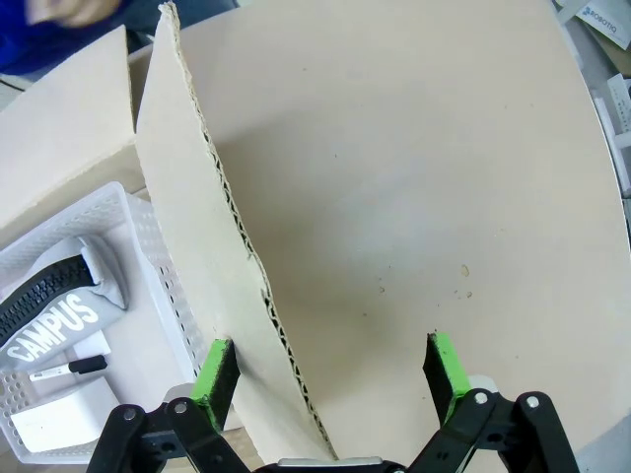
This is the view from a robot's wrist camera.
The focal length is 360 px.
Camera-wise, the surface at column 433, row 364 or the surface at column 525, row 333, which is closer?
Answer: The surface at column 433, row 364
Compare the surface at column 510, row 303 with the surface at column 120, row 51: which one is closer to the camera?
Answer: The surface at column 120, row 51
I'd like the distance from the camera to the surface at column 426, row 263.
Answer: 0.301m
I want to know how far the surface at column 275, row 161 is from the camera.
Answer: 0.303m
